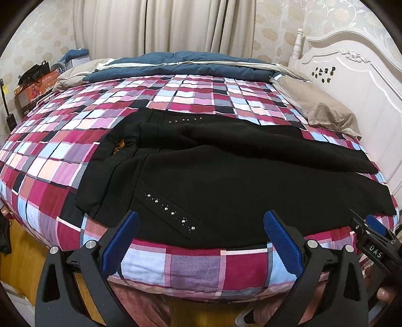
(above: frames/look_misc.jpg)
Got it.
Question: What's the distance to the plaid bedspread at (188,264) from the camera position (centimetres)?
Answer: 15.5 centimeters.

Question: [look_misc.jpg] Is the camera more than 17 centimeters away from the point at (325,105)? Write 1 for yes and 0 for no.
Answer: 1

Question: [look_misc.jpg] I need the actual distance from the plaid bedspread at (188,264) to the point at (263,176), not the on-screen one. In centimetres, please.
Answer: 17.5 centimeters.

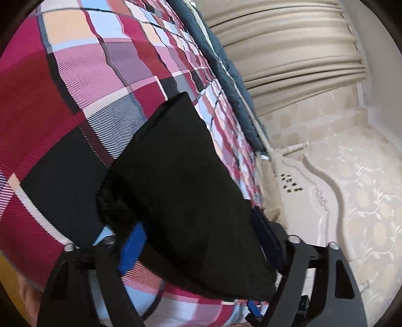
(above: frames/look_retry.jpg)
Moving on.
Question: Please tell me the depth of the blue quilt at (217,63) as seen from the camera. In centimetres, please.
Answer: 67.3 centimeters.

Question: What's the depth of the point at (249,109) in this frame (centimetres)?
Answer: 88.6 centimeters.

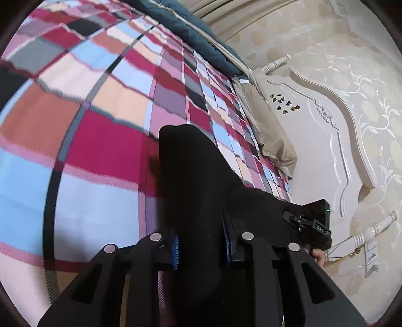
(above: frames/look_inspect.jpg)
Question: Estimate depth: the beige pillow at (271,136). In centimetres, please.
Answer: 52.4 centimeters.

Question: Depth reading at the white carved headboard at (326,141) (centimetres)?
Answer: 67.2 centimeters.

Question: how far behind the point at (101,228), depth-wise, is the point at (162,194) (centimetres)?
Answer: 5.4 centimeters.

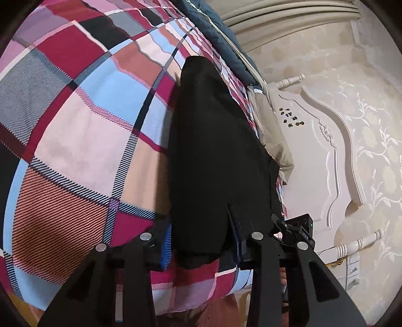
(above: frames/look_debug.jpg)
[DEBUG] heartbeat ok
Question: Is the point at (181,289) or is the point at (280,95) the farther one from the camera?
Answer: The point at (280,95).

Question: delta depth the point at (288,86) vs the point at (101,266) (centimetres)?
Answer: 120.9 centimeters.

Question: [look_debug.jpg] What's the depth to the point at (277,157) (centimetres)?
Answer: 67.1 centimeters.

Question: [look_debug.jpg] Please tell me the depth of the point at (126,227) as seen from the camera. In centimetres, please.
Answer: 8.3 centimeters.

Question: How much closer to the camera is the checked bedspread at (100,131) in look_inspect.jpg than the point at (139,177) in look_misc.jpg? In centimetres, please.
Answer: 10.7 centimeters.

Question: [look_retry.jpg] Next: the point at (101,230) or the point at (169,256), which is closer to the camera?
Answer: The point at (101,230).

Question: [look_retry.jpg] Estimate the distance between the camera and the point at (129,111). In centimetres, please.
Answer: 11.9 centimeters.

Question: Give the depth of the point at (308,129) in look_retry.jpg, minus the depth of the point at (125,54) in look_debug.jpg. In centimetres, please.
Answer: 137.1 centimeters.

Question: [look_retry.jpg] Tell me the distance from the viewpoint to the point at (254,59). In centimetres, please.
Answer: 128.5 centimeters.

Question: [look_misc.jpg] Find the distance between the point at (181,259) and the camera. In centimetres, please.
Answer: 15.7 centimeters.

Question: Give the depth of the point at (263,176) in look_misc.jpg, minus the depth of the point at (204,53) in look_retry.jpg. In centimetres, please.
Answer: -38.6 centimeters.

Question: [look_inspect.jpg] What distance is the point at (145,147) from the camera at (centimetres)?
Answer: 14.0 centimeters.

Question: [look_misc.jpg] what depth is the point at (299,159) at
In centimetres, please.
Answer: 27.1 centimeters.

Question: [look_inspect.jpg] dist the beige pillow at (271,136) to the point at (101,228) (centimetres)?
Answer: 57.7 centimeters.

